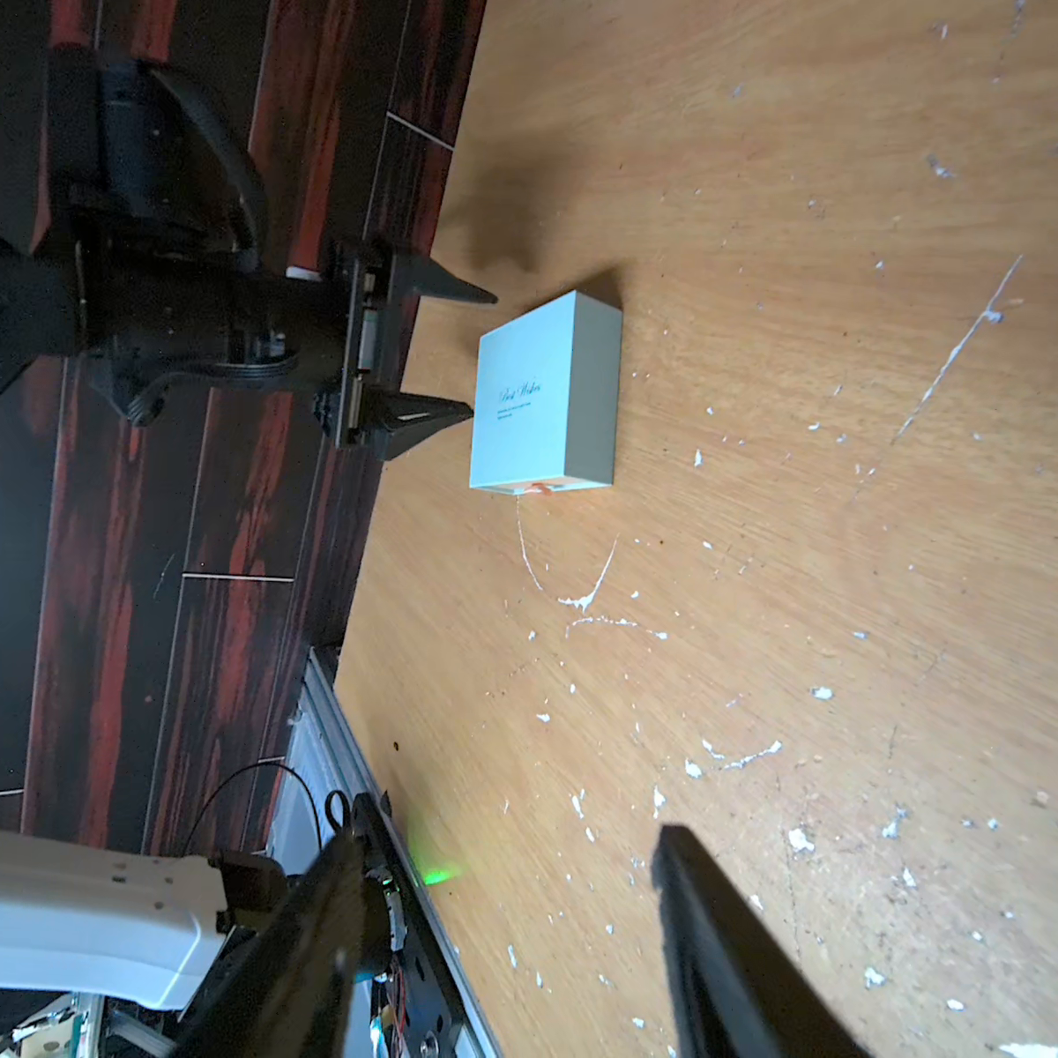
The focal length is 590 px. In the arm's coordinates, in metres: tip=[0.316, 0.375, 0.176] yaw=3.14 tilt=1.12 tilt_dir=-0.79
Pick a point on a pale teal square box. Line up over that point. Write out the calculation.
Pale teal square box: at (542, 395)
Spot straight below the gripper: (928, 774)
Gap right in the image ≈ -0.143 m
Gap up in the image ≈ 0.166 m
Image right, in the arm's axes = (cos(yaw), sin(yaw)) = (cos(3.14), sin(3.14)) = (-1.000, 0.002)
Image up, in the arm's axes = (-sin(yaw), cos(yaw)) = (-0.002, -1.000)
Move = gap right × image right + gap up × image up = -0.143 × (-1.000, 0.002) + 0.166 × (-0.002, -1.000) = (0.143, -0.166) m
Goal = tip + move = (0.316, 0.375) + (0.143, -0.166) = (0.459, 0.209) m
Length of the move = √(0.143² + (-0.166)²) = 0.219 m
Already lined up (within 0.02 m)? 0.219 ≥ 0.02, so no
